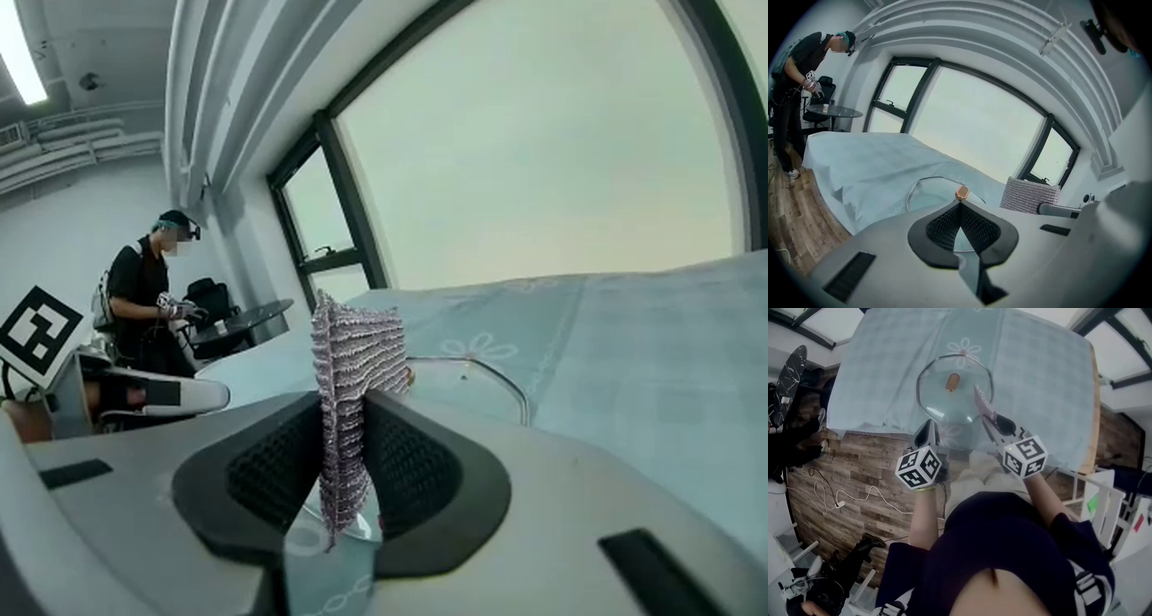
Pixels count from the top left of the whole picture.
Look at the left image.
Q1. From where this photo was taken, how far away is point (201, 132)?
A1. 110.7 cm from the camera.

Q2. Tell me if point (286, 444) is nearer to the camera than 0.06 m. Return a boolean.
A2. False

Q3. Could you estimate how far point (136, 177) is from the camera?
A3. It's about 168.0 cm away.

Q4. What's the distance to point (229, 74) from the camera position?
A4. Its depth is about 76.9 cm.

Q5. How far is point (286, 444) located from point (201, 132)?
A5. Close to 195.1 cm.

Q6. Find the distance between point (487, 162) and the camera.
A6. I'd estimate 87.0 cm.

